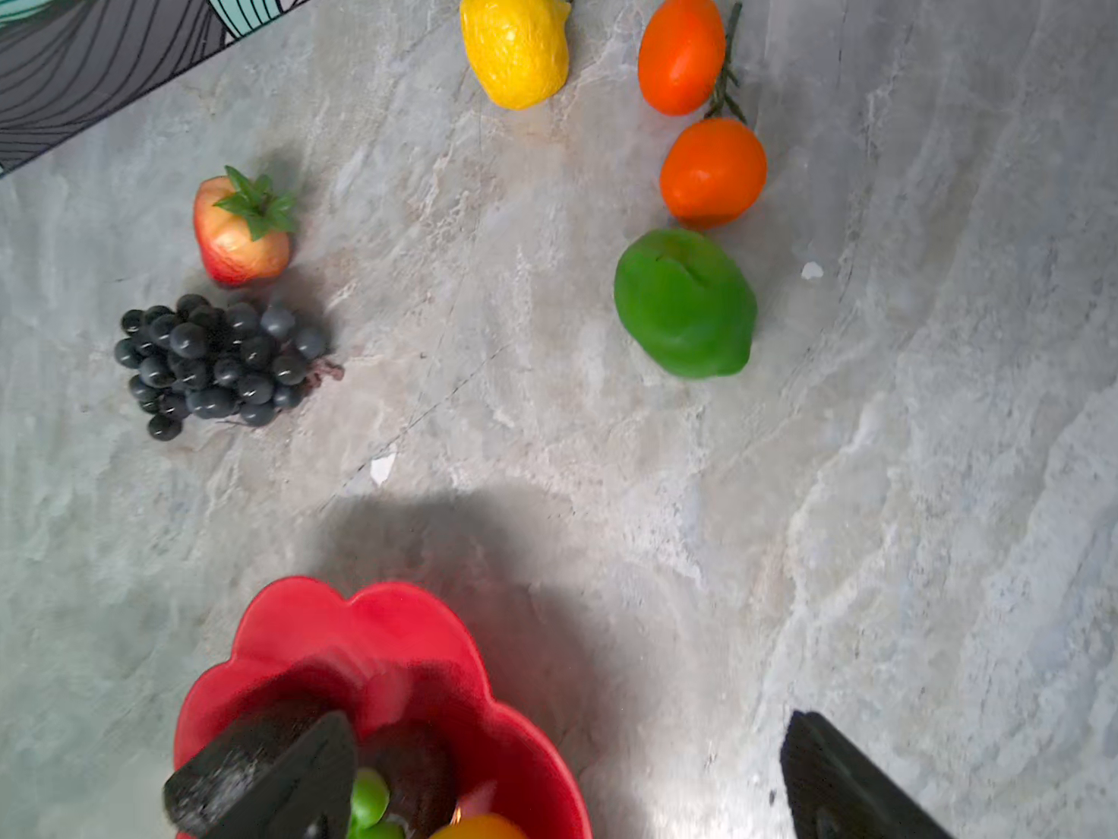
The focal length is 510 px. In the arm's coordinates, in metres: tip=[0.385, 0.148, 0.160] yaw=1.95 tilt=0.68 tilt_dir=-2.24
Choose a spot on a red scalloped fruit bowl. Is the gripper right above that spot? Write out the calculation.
Red scalloped fruit bowl: at (381, 653)
Where the gripper would land: (684, 601)
Gap right in the image ~ -0.165 m
Gap up in the image ~ -0.035 m
Image right, in the arm's axes = (cos(yaw), sin(yaw)) = (cos(1.95), sin(1.95)) = (-0.370, 0.929)
Image up, in the arm's axes = (-sin(yaw), cos(yaw)) = (-0.929, -0.370)
Move = gap right * image right + gap up * image up = -0.165 * (-0.370, 0.929) + (-0.035) * (-0.929, -0.370) = (0.094, -0.140) m
New position = tip + move = (0.385, 0.148) + (0.094, -0.140) = (0.479, 0.008) m
Length of the move = sqrt(0.094**2 + (-0.140)**2) = 0.169 m
Lined up (within 0.02 m)? 0.169 >= 0.02, so no
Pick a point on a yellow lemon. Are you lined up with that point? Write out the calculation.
Yellow lemon: at (523, 61)
Where the gripper would land: (684, 601)
Gap right in the image ~ -0.063 m
Gap up in the image ~ 0.238 m
Image right, in the arm's axes = (cos(yaw), sin(yaw)) = (cos(1.95), sin(1.95)) = (-0.370, 0.929)
Image up, in the arm's axes = (-sin(yaw), cos(yaw)) = (-0.929, -0.370)
Move = gap right * image right + gap up * image up = -0.063 * (-0.370, 0.929) + 0.238 * (-0.929, -0.370) = (-0.198, -0.147) m
New position = tip + move = (0.385, 0.148) + (-0.198, -0.147) = (0.187, 0.001) m
Length of the move = sqrt((-0.198)**2 + (-0.147)**2) = 0.247 m
Lined up (within 0.02 m)? 0.247 >= 0.02, so no
